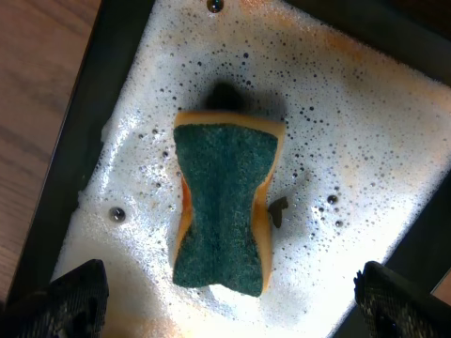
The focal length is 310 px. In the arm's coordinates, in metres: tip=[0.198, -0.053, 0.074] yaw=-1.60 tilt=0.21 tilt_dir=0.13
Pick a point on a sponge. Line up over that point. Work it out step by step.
Sponge: pixel (225, 212)
Going straight down, the gripper lands at: (233, 215)
Offset right in the picture ~ -0.004 m
Offset up in the picture ~ 0.002 m
Picture right, in the arm's axes = (cos(yaw), sin(yaw)) = (cos(-1.60), sin(-1.60)) = (-0.029, -1.000)
Picture up, in the arm's axes = (-sin(yaw), cos(yaw)) = (1.000, -0.029)
Move = offset right * picture right + offset up * picture up = -0.004 * (-0.029, -1.000) + 0.002 * (1.000, -0.029) = (0.002, 0.004) m
Target = tip + move = (0.198, -0.053) + (0.002, 0.004) = (0.200, -0.049) m
Distance to move = sqrt(0.002**2 + 0.004**2) = 0.004 m
Lined up before the move (within 0.02 m)? 0.004 < 0.02, so yes
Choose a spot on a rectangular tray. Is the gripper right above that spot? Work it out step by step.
Rectangular tray: pixel (85, 114)
Going straight down, the gripper lands at: (233, 215)
Offset right in the picture ~ -0.076 m
Offset up in the picture ~ 0.046 m
Picture right, in the arm's axes = (cos(yaw), sin(yaw)) = (cos(-1.60), sin(-1.60)) = (-0.029, -1.000)
Picture up, in the arm's axes = (-sin(yaw), cos(yaw)) = (1.000, -0.029)
Move = offset right * picture right + offset up * picture up = -0.076 * (-0.029, -1.000) + 0.046 * (1.000, -0.029) = (0.048, 0.075) m
Target = tip + move = (0.198, -0.053) + (0.048, 0.075) = (0.246, 0.022) m
Distance to move = sqrt(0.048**2 + 0.075**2) = 0.089 m
Lined up (within 0.02 m)? 0.089 >= 0.02, so no
